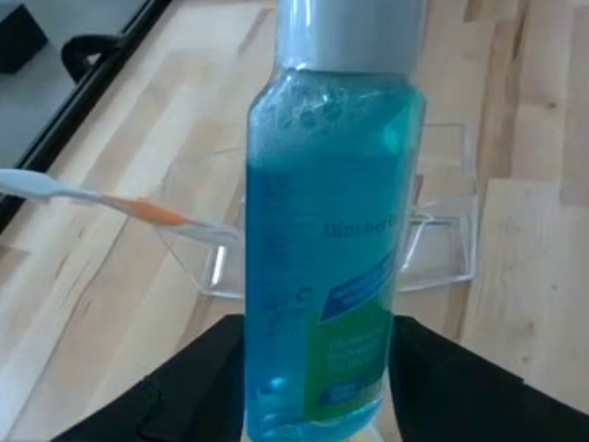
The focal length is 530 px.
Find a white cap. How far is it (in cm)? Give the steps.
Location: (352, 10)
Opposite edges: (278, 7), (422, 11)
Apparent size = √((422 - 278)² + (11 - 7)²) = 144 px
Real size ≈ 2.1 cm
Distance = focal length · real size / apparent size = 530 · 2.1 / 144 = 7.7 cm
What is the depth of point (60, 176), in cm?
50.6
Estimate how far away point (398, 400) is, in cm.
9.9
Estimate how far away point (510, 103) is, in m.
0.396
